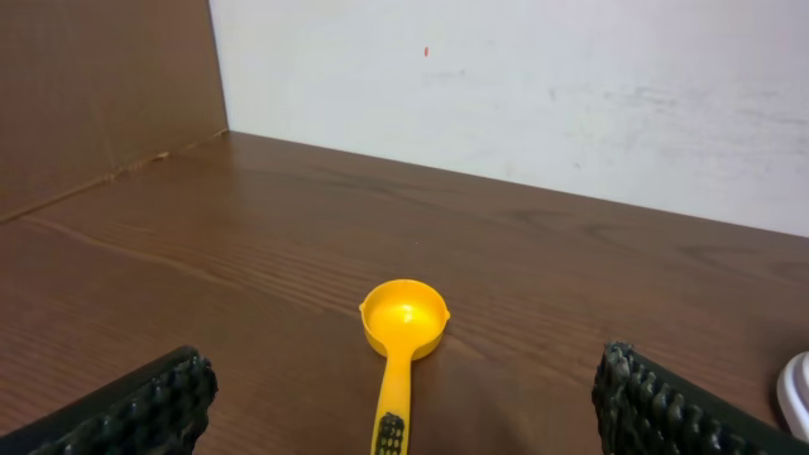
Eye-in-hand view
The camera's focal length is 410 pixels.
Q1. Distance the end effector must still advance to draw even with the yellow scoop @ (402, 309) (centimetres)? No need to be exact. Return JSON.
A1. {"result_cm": 20}

